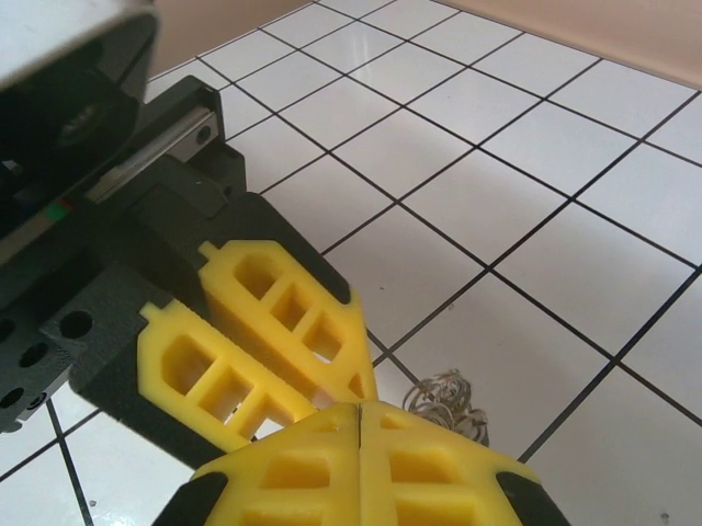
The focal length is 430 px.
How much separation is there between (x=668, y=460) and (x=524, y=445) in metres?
0.073

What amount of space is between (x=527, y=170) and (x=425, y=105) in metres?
0.137

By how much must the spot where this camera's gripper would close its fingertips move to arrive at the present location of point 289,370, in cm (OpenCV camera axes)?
(-1.8, -0.8, 1.7)

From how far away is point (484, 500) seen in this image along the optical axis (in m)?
0.057

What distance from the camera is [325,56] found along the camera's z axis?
54.2 cm

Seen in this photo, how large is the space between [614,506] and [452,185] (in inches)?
9.97

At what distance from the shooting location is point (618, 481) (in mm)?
228

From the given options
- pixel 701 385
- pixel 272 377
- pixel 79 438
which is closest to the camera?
pixel 272 377

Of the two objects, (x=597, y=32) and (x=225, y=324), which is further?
(x=597, y=32)

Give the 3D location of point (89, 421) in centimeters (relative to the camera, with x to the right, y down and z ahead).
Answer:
(-17.5, 10.3, 28.8)

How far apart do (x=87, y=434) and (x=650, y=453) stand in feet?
1.117

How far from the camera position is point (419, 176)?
0.388 meters

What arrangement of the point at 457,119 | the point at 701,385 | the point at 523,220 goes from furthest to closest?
the point at 457,119 → the point at 523,220 → the point at 701,385

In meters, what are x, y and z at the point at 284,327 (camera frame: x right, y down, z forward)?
(-0.017, 0.015, 0.109)

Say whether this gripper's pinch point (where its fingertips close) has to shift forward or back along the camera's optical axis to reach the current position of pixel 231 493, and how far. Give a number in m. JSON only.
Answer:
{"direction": "back", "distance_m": 0.034}

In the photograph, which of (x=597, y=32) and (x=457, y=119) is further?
(x=597, y=32)

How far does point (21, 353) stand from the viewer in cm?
9.6

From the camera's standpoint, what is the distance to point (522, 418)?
25.4 cm

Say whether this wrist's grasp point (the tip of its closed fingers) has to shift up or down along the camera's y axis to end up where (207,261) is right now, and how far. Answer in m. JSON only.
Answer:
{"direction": "up", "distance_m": 0.036}

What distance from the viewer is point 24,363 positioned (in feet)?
0.324

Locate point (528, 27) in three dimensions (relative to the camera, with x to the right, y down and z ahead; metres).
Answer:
(0.216, -0.292, 0.522)

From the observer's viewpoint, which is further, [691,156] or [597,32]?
[597,32]

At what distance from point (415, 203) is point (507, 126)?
13.4cm

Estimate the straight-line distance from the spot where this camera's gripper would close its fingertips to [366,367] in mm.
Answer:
25

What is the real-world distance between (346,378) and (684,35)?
52.3 centimetres

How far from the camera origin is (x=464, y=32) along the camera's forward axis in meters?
0.533

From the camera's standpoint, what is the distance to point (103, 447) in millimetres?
276
